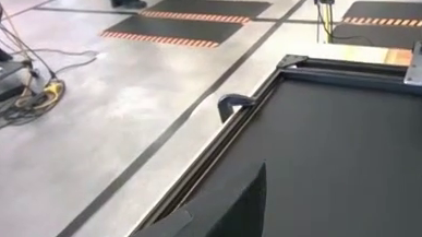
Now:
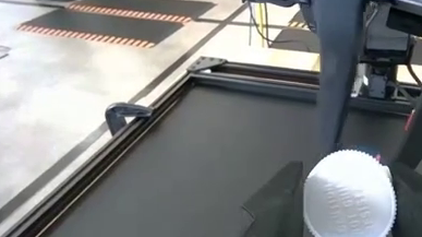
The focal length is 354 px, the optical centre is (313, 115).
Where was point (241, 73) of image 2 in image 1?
[323, 68]
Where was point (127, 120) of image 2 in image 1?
[234, 109]
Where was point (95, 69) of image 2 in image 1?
[168, 69]
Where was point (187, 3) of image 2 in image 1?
[244, 4]
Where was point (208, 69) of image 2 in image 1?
[294, 65]
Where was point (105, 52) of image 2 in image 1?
[176, 53]
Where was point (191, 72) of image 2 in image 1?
[280, 68]
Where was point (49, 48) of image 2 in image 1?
[128, 51]
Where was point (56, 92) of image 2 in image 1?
[138, 90]
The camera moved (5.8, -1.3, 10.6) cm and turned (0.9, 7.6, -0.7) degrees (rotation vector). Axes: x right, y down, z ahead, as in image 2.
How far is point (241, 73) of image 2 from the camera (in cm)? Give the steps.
In image 1: (323, 68)
Lens distortion: small
Corrected for the turn = (323, 68) rotated by (-0.9, -7.6, 0.7) degrees = (276, 73)
Disparity in x = 276 - 241 = 35 px
Pixels from centre = 276 - 313 = -37 px
Depth = (focal length * move right - pixels from centre * move ahead) / disparity = (354 * 5.8 - (-37) * 10.6) / 35 = (2053.2 - (-392.2)) / 35 = 2445.4 / 35 = 69.9 cm
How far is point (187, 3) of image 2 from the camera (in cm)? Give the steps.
In image 1: (244, 4)
Lens distortion: small
Corrected for the turn = (244, 4) rotated by (-0.9, -7.6, 0.7) degrees = (196, 5)
Disparity in x = 196 - 187 = 9 px, too small to triangulate
Depth ≈ 334.9 cm
